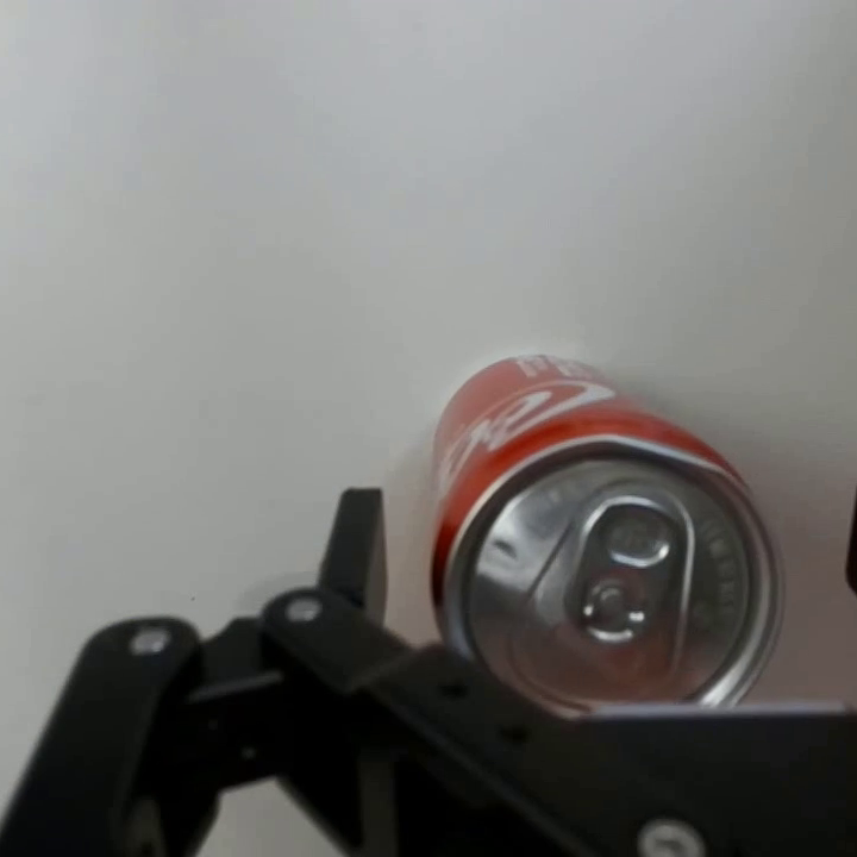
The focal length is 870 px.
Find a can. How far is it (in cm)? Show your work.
Pixel: (607, 593)
Edge pixels: (436, 533), (767, 533)
Size in pixels = 767 - 436 = 331 px
Physical size ≈ 6.0 cm
Distance = focal length · physical size / size in pixels = 870 · 6.0 / 331 = 15.8 cm
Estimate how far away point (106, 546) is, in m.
0.24
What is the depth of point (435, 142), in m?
0.22
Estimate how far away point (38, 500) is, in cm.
23.3
